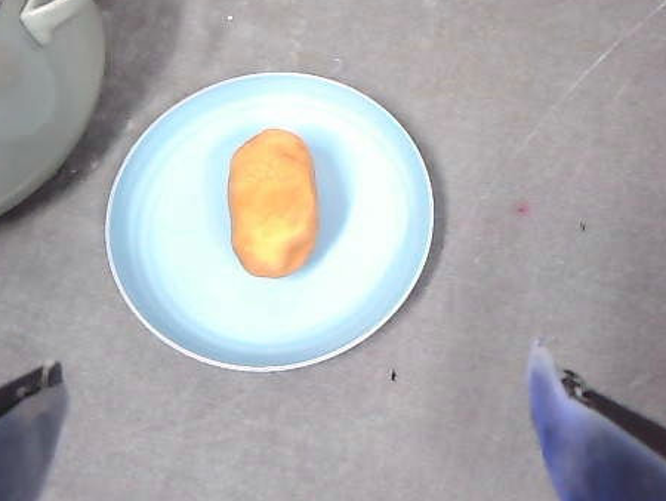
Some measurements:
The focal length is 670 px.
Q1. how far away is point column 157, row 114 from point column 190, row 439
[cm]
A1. They're about 22.3 centimetres apart.

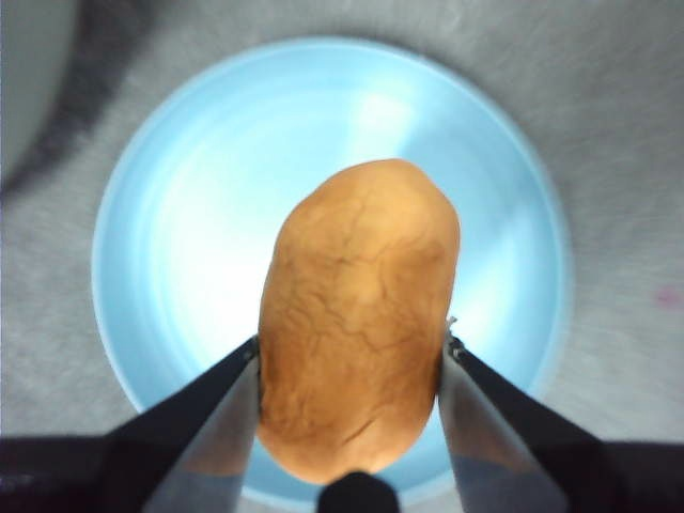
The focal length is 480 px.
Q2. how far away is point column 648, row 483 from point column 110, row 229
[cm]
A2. They're about 20.6 centimetres apart.

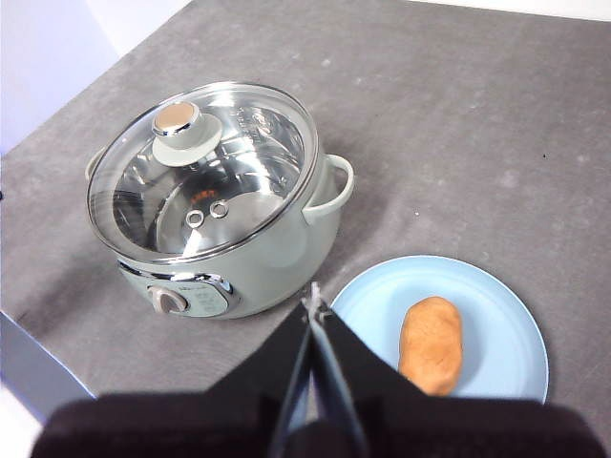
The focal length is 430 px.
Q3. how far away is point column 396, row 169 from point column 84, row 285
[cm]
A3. They're about 42.4 centimetres apart.

